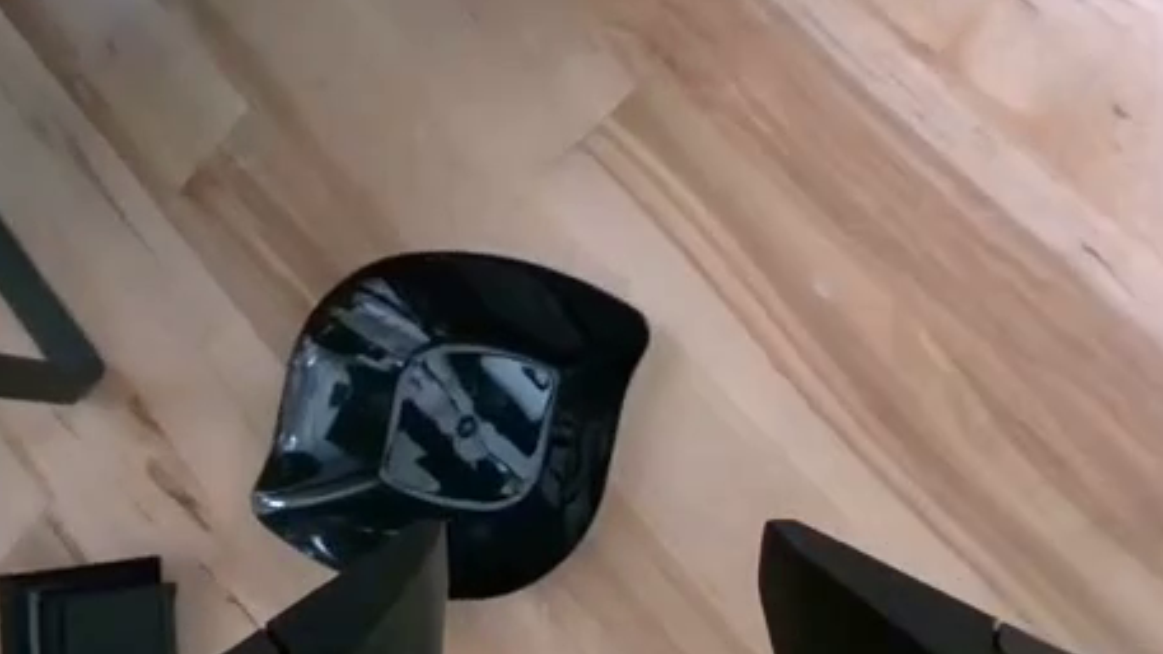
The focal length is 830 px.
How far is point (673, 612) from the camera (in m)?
0.209
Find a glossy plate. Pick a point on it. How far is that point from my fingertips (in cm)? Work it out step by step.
Where the fingertips would meet: pixel (616, 552), depth ≈ 10.9 cm
Glossy plate: pixel (466, 354), depth ≈ 19.8 cm
Forward = object depth - fingertip depth = 19.8 - 10.9 = 8.9 cm
Right of the fingertips ≈ -2.7 cm
Down from the fingertips ≈ -3.2 cm
Total distance = sqrt(forward^2 + right^2 + down^2) = sqrt(8.9^2 + (-2.7)^2 + (-3.2)^2) = 9.8 cm
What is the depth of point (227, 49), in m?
0.258
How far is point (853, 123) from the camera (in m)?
0.203
